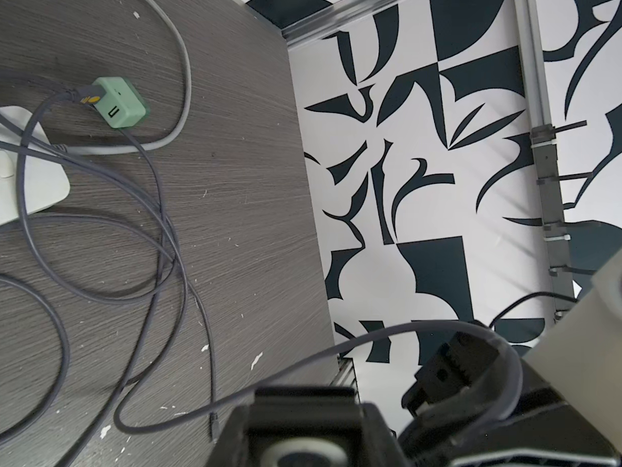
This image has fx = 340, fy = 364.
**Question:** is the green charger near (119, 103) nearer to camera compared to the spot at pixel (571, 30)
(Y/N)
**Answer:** Y.

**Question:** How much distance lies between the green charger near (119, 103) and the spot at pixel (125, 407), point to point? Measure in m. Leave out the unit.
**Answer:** 0.280

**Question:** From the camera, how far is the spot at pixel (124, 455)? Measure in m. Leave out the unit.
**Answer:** 0.321

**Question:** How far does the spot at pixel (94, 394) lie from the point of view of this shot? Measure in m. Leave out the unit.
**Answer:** 0.304

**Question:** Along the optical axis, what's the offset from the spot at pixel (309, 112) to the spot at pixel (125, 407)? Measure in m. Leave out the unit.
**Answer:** -0.490

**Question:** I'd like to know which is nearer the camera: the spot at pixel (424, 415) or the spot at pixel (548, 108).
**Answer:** spot at pixel (424, 415)

